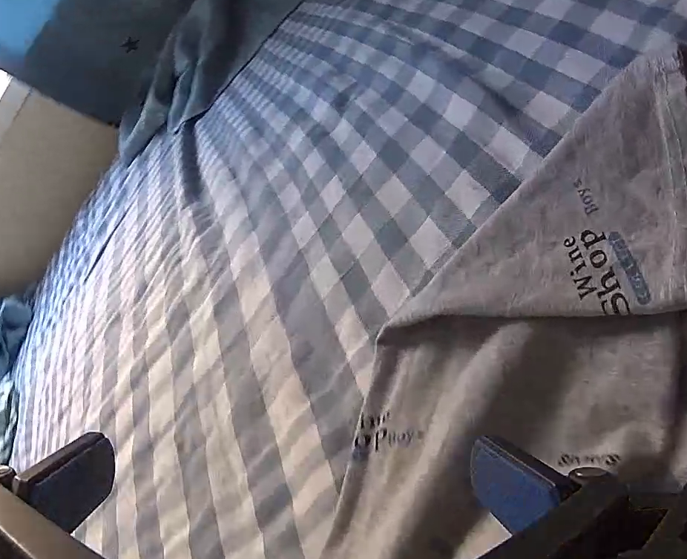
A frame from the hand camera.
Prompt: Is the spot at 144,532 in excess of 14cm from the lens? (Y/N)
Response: Y

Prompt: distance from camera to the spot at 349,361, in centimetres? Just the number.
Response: 26.4

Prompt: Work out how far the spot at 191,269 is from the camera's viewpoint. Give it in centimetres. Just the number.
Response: 46.0

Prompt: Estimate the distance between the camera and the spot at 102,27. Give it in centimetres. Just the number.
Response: 93.2

